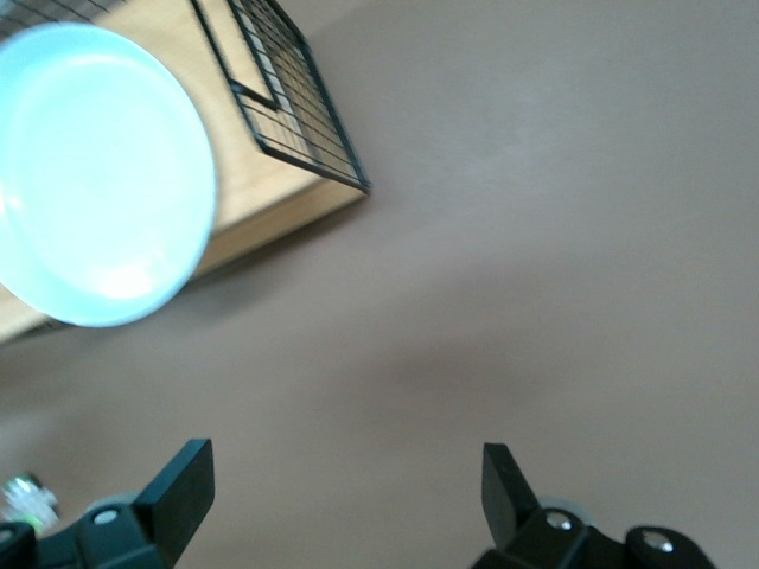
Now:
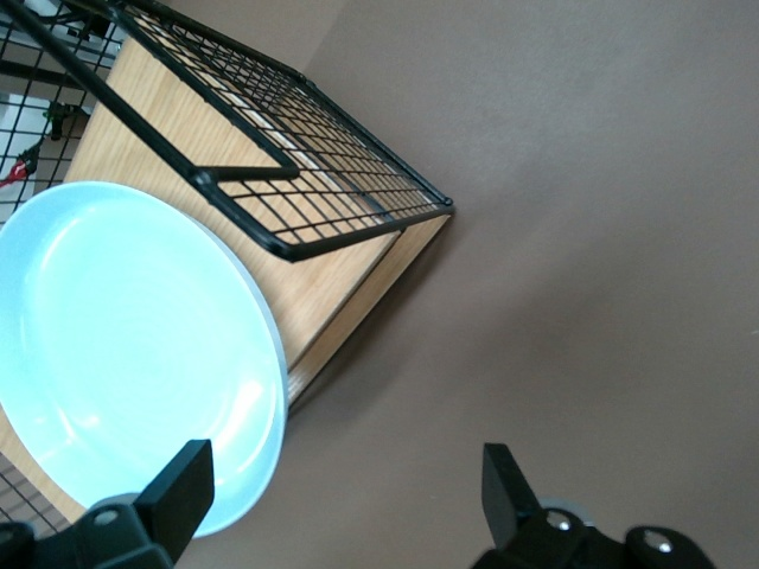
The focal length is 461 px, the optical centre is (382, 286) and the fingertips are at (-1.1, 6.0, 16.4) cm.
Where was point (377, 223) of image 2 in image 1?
[315, 165]
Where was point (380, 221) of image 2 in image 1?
[317, 165]
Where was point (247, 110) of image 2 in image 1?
[263, 55]
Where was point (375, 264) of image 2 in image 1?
[299, 192]
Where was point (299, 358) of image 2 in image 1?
[219, 231]
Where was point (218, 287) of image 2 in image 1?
[187, 157]
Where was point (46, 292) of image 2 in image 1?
[37, 95]
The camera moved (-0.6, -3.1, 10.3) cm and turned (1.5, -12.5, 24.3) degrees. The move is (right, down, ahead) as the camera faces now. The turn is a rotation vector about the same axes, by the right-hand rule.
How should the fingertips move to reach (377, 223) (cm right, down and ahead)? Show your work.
Same point in image 1: (315, 165)
Lens distortion: small, but the shift is too small to rely on once the turn is undone
Estimated depth ≈ 18.0 cm
Right of the camera = (x − centre x) × depth ÷ focal length = (377 − 382) × 18.0 ÷ 461 = -0.2 cm
Down from the camera = (y − centre y) × depth ÷ focal length = (223 − 286) × 18.0 ÷ 461 = -2.5 cm
Offset = (right, down, depth) − fingertips = (-0.2, -2.5, 18.0) − (-1.1, 6.0, 16.4) = (0.9, -8.5, 1.6) cm
If I closed now, would that point be between the fingertips? no
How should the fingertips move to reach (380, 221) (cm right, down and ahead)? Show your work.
Same point in image 1: (317, 165)
Lens distortion: small, but the shift is too small to rely on once the turn is undone
Estimated depth ≈ 18.5 cm
Right of the camera = (x − centre x) × depth ÷ focal length = (380 − 382) × 18.5 ÷ 461 = -0.1 cm
Down from the camera = (y − centre y) × depth ÷ focal length = (221 − 286) × 18.5 ÷ 461 = -2.6 cm
Offset = (right, down, depth) − fingertips = (-0.1, -2.6, 18.5) − (-1.1, 6.0, 16.4) = (1.0, -8.6, 2.1) cm
If I closed now, would that point be between the fingertips? no
